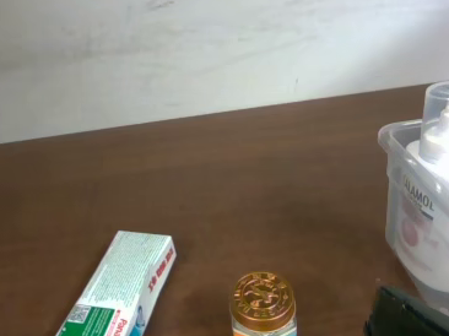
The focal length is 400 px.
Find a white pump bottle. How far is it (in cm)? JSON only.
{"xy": [437, 247], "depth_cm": 25.0}
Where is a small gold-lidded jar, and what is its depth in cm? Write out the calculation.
Position in the image: (261, 297)
Endpoints: (231, 322), (294, 319)
Apparent span = √((294 - 231)² + (322 - 319)²) = 63 px
Real span ≈ 3.7 cm
Distance from the camera = focal length · real span / apparent span = 400 · 3.7 / 63 = 23.5 cm
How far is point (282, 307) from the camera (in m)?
0.233
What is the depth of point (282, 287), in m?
0.243
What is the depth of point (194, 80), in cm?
59.9
